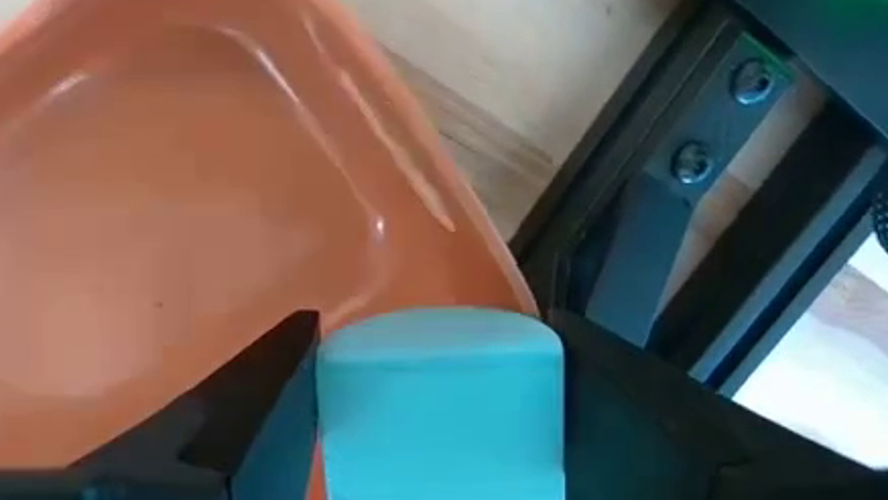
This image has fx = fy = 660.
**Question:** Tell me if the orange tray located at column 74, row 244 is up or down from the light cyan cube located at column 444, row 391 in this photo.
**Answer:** up

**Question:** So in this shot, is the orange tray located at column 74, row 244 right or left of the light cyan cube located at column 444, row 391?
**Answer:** left

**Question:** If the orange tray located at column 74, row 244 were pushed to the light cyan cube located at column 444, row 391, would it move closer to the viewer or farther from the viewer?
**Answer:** closer

